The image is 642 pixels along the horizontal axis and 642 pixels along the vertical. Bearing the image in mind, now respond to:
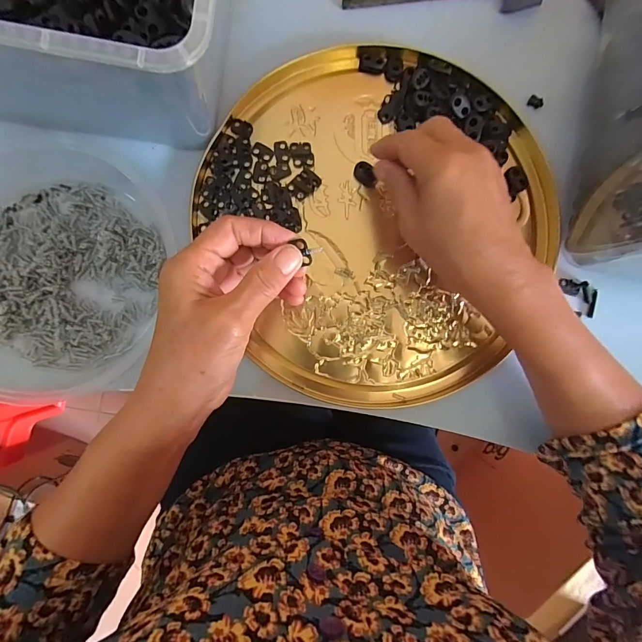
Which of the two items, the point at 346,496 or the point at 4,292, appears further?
the point at 346,496

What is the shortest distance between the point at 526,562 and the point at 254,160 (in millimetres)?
925

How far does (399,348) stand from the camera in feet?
1.074

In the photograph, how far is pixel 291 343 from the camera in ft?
1.065

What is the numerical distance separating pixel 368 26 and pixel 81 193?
28.7 centimetres

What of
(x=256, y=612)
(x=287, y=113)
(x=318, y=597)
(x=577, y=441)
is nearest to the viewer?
(x=256, y=612)

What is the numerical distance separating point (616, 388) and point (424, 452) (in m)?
0.282

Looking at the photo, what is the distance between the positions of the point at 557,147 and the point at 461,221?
18.1cm

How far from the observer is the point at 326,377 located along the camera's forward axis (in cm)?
32.5

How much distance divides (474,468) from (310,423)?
53.3cm

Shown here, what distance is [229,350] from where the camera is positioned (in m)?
0.223

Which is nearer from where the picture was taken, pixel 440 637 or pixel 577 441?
pixel 440 637

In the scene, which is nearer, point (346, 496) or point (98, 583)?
point (98, 583)

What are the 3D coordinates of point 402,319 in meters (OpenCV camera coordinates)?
(0.069, -0.001, 0.330)

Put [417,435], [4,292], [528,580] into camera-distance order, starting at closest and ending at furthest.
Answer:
[4,292], [417,435], [528,580]

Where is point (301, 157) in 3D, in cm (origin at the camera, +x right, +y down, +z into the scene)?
(-1.7, -14.0, 33.2)

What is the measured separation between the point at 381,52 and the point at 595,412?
0.340 m

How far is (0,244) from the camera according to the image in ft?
0.998

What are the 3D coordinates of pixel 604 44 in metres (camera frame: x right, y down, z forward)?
(0.239, -0.233, 0.327)

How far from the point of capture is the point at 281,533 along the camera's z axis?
274 millimetres

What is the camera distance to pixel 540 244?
0.339 m

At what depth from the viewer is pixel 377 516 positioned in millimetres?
306

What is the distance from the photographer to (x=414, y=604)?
0.224 meters
